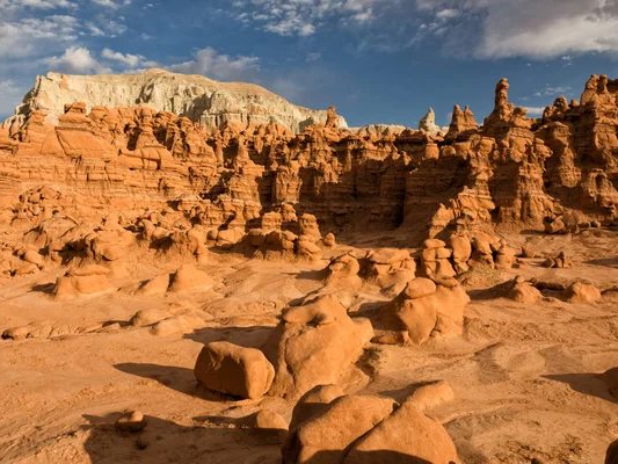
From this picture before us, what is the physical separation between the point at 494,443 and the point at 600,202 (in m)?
25.3

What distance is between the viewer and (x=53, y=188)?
22718 mm

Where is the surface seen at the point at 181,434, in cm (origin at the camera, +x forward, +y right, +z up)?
(441, -144, -227)

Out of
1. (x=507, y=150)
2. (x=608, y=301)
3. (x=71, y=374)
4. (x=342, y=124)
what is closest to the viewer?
(x=71, y=374)

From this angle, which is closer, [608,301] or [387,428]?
[387,428]

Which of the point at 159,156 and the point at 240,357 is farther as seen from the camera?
the point at 159,156

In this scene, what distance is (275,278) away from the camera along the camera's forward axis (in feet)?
45.8

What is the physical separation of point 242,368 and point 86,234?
43.3 ft

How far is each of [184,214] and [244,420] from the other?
23449mm

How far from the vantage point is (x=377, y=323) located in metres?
8.19

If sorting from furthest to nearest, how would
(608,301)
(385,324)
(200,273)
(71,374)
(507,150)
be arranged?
(507,150)
(200,273)
(608,301)
(385,324)
(71,374)

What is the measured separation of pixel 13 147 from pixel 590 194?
112 ft

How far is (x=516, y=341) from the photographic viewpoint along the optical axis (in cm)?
760

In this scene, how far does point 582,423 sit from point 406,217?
24.7 m

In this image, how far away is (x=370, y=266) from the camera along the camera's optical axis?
13.0 m

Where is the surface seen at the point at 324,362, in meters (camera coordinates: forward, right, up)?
(5.88, 0.22, -1.94)

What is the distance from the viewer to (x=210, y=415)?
16.2ft

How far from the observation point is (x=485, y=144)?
27.7m

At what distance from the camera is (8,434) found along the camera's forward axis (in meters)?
4.34

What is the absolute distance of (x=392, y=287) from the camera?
12.1 metres

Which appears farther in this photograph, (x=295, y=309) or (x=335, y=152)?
(x=335, y=152)

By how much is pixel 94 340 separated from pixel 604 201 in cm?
2714

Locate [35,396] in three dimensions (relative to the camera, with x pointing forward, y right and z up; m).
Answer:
(5.35, -3.77, -2.26)
